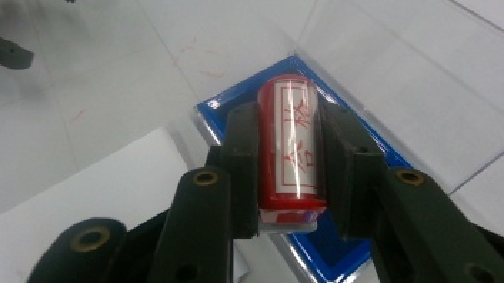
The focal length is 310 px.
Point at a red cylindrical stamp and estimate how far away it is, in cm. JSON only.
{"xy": [291, 185], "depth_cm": 8.5}
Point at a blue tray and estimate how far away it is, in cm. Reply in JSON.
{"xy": [333, 257], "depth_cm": 15.3}
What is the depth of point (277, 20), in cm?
27.7
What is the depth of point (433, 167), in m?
0.194
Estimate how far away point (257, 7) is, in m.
0.287
